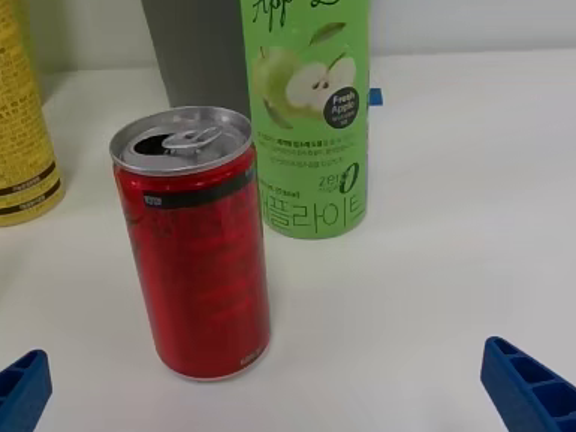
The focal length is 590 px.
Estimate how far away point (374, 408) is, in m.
0.232
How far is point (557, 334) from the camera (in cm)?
25.8
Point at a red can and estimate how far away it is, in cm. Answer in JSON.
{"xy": [193, 245], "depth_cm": 20.6}
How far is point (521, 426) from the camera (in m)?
0.124
